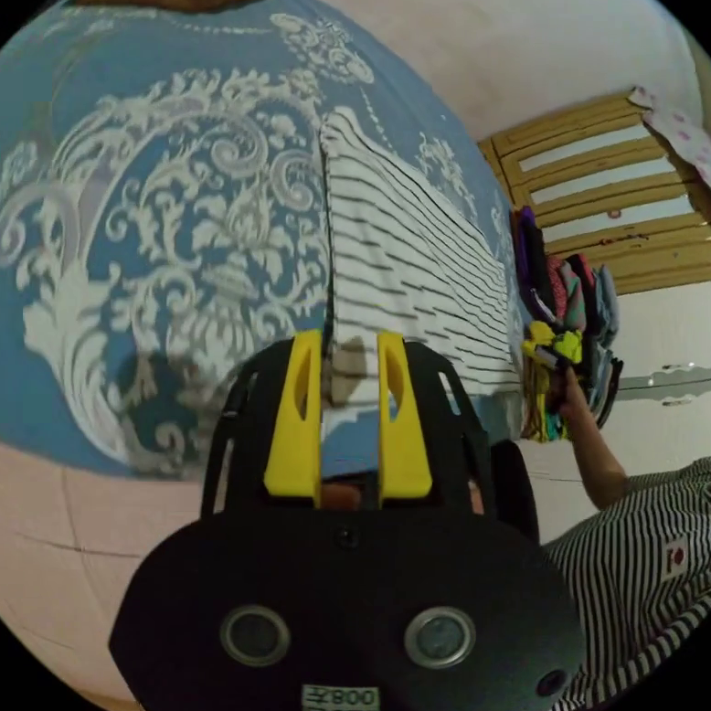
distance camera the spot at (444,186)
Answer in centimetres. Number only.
57.4

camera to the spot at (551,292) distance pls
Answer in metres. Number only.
1.071

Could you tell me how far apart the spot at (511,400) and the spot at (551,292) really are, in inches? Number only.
28.9

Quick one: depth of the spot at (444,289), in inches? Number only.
17.5

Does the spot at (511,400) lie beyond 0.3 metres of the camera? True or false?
True.

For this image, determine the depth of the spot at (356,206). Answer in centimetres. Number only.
30.4

